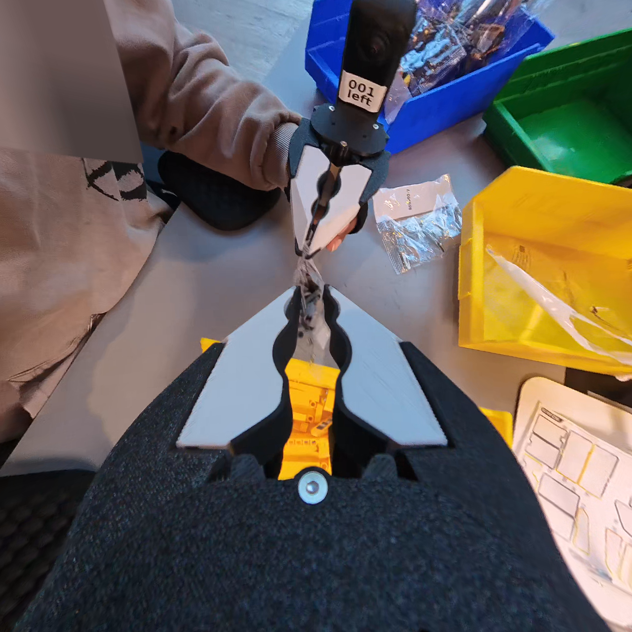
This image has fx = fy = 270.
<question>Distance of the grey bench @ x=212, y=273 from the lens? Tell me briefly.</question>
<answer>About 354 mm from the camera.</answer>
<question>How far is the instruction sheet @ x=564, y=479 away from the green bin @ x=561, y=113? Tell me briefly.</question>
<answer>approx 603 mm</answer>
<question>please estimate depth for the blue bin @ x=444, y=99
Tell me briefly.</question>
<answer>Estimated at 362 mm.</answer>
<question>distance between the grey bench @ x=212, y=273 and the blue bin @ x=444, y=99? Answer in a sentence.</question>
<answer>My estimate is 395 mm.</answer>
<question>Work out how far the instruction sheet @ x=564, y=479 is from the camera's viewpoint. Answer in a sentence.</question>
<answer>The depth is 305 mm.</answer>
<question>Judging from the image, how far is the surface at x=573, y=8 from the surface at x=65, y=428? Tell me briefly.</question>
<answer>About 3172 mm apart.</answer>
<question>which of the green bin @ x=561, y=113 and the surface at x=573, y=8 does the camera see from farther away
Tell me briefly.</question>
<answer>Looks like the surface at x=573, y=8.</answer>
